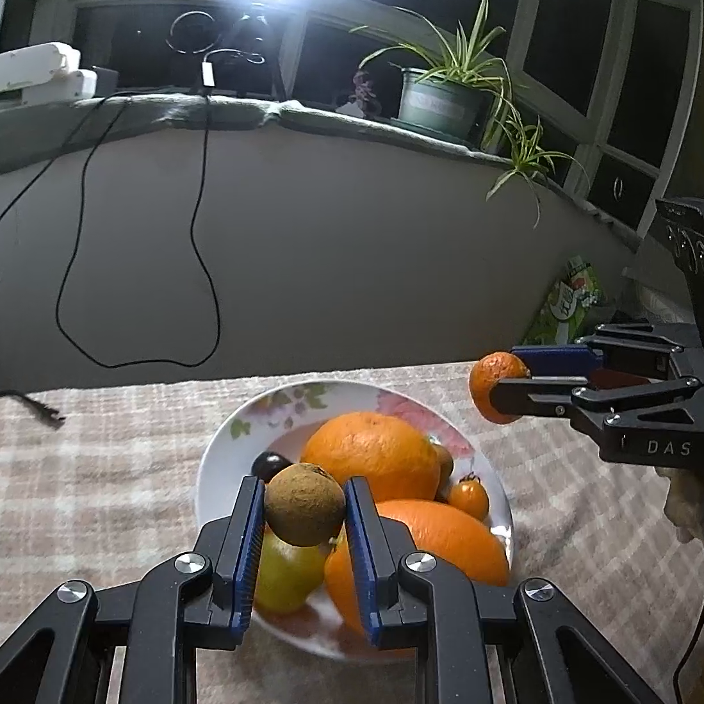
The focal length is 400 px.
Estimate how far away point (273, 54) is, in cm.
42.2
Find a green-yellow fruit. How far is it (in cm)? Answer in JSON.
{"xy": [289, 575], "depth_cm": 14.4}
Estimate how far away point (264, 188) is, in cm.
45.3
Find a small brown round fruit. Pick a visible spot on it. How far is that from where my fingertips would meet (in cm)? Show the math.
Where the fingertips would meet: at (304, 489), depth: about 13.1 cm
Small brown round fruit: at (303, 503), depth: about 10.8 cm
Ahead = object depth - fingertip depth = 10.8 - 13.1 = -2.3 cm
Right of the fingertips: about 0.0 cm
Down from the fingertips: about -0.2 cm
Straight-line distance = sqrt(ahead^2 + right^2 + down^2) = sqrt((-2.3)^2 + 0.0^2 + (-0.2)^2) = 2.3 cm
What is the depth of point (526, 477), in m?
0.276
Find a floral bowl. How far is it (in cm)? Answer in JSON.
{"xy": [278, 421], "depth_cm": 24.1}
